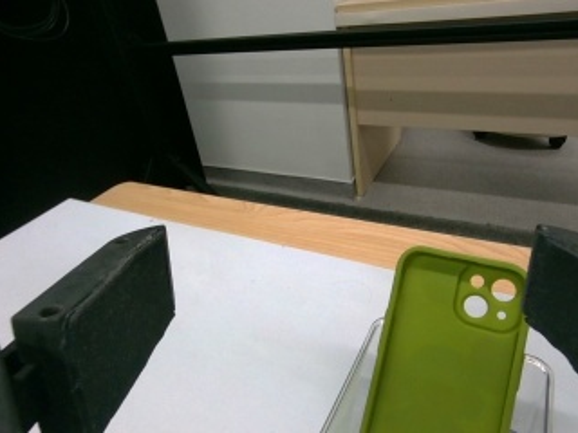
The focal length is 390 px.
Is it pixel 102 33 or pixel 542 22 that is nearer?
pixel 542 22

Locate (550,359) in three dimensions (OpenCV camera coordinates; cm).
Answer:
(19.3, 10.6, 27.6)

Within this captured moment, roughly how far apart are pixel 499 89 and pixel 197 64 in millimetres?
1173

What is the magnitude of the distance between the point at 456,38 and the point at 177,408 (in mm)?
916

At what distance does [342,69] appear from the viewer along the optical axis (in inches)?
53.88

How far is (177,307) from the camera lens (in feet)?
1.292

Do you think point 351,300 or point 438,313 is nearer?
point 438,313

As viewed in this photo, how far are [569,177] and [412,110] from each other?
0.758 meters

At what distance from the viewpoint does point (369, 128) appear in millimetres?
1598

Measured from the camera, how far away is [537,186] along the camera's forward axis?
1.511m

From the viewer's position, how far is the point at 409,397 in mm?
222

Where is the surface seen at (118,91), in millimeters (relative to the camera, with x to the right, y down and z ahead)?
(-640, -474, 1516)

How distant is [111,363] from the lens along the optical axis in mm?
69

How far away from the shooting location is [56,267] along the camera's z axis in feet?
1.607

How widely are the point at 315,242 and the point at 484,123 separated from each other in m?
1.043

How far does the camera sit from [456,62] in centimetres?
118.2

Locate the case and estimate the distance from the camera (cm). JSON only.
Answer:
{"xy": [441, 361], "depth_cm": 22.0}

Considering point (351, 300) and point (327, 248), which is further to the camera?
point (327, 248)
